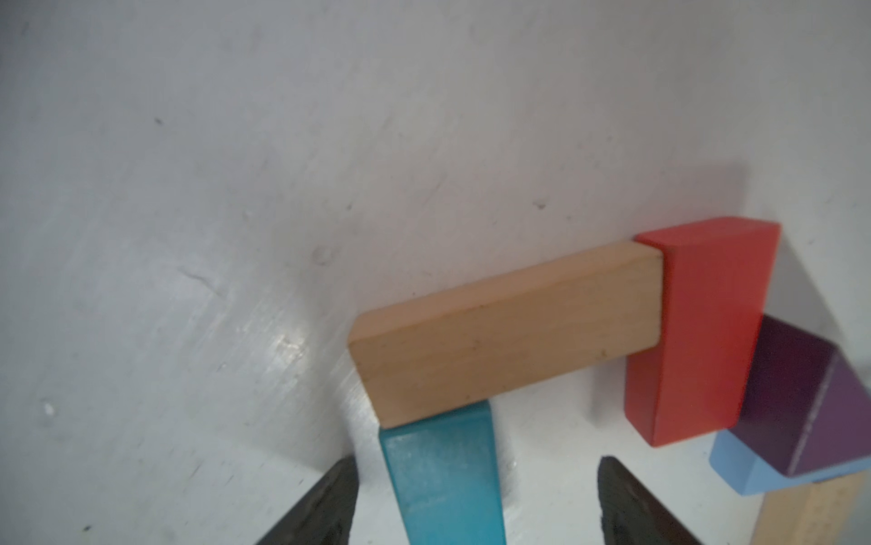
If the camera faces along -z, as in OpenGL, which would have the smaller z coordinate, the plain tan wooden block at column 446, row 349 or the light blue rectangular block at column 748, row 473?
the light blue rectangular block
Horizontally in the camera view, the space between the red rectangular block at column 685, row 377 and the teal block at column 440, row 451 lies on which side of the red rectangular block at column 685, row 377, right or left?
left
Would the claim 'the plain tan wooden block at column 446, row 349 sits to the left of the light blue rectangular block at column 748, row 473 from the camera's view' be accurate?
yes
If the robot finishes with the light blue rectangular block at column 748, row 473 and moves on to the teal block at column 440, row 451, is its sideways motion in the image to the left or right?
left
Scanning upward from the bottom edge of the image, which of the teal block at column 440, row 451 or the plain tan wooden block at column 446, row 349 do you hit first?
the teal block
